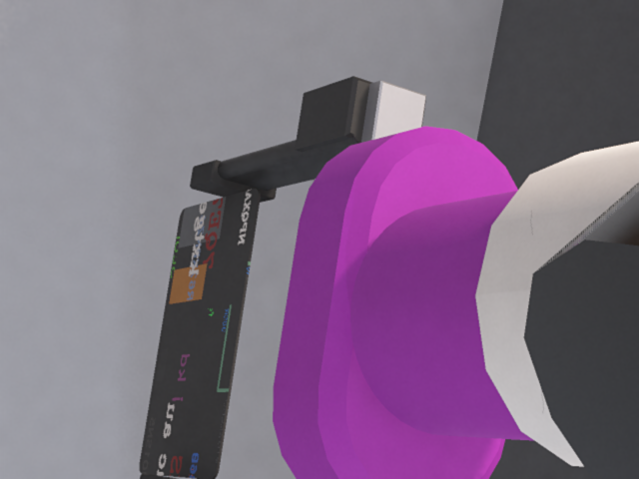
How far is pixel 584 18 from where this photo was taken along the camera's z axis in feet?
3.734

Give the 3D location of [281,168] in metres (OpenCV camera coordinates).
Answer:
(-0.011, -0.020, 0.408)

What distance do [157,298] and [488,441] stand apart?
1342mm

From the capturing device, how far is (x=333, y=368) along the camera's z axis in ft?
1.049

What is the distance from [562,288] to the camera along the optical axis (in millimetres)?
215

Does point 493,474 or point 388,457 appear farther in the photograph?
point 493,474

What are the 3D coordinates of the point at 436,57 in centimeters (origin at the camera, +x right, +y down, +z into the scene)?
(15.0, -23.3, 185.6)

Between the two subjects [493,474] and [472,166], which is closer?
[472,166]

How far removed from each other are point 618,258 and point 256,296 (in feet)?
4.860

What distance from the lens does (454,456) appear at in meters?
0.331

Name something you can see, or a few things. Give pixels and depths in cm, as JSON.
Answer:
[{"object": "card", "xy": [200, 337], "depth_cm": 43.9}]

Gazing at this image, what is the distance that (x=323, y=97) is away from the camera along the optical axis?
0.381 meters

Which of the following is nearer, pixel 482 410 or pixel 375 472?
pixel 482 410

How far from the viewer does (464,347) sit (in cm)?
28.2

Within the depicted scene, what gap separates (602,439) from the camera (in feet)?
0.766

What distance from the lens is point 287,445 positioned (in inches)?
13.13

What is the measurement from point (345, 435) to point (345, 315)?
0.026 metres
